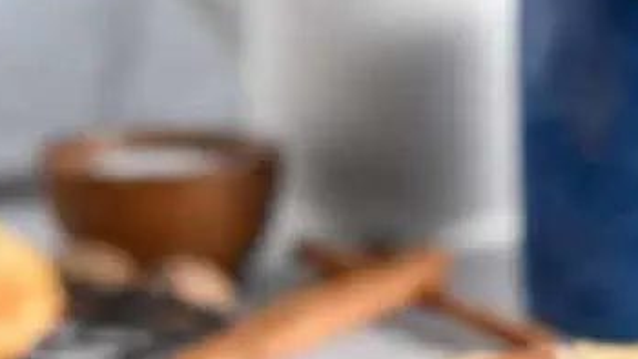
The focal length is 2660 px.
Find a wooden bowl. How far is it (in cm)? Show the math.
Pixel: (163, 192)
Opposite edges: (41, 179), (270, 201)
Apparent size = sqrt((270 - 41)^2 + (201 - 179)^2) = 230 px
Physical size ≈ 5.7 cm
Depth = focal length * physical size / apparent size = 2660 * 5.7 / 230 = 65.9 cm
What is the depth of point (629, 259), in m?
0.61
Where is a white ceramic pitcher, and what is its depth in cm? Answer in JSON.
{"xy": [387, 0], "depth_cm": 67.6}
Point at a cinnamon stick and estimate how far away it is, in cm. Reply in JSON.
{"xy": [303, 321], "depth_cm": 62.1}
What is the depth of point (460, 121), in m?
0.69
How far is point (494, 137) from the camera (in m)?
0.70
